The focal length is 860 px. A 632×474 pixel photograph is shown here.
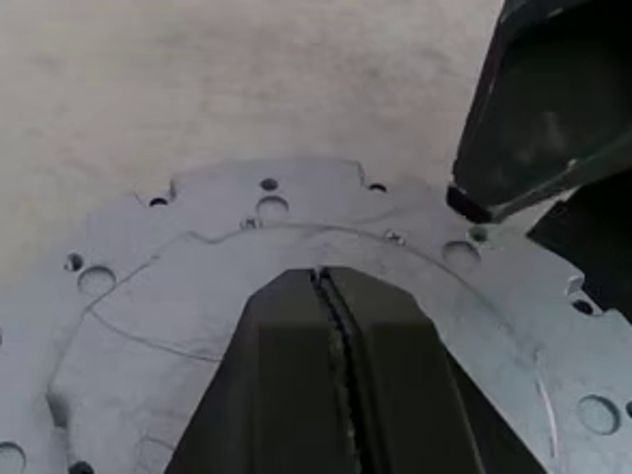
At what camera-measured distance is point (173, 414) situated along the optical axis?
104 millimetres

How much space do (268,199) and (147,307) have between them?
0.089 ft

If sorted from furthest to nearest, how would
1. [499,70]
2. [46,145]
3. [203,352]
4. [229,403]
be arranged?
[46,145] > [203,352] > [499,70] > [229,403]

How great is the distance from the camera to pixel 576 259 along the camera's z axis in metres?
0.146

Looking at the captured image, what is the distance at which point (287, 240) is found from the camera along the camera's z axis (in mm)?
126

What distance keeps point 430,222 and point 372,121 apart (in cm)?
8.2

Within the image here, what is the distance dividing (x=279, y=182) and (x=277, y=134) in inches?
2.58

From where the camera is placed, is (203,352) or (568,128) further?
(203,352)

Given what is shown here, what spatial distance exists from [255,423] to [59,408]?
0.165 ft

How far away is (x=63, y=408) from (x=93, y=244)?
0.028 meters

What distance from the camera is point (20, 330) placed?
11.4cm

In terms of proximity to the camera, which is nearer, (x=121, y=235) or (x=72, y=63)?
(x=121, y=235)

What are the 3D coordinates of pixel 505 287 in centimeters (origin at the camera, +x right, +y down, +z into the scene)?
(2.6, 0.7, 12.3)

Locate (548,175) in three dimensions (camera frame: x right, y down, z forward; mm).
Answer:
(22, -6, 85)

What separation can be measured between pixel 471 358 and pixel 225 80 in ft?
0.384

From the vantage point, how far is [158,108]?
7.75 inches

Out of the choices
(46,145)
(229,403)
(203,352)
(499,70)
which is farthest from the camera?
(46,145)

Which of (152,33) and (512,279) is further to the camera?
(152,33)

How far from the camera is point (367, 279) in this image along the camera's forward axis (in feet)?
0.314

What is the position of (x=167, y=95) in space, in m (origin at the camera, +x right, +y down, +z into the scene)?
(-0.036, -0.034, 0.200)

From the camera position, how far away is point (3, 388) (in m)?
0.107

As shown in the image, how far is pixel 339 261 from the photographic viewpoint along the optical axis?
0.405 feet

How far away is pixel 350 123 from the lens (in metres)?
0.206
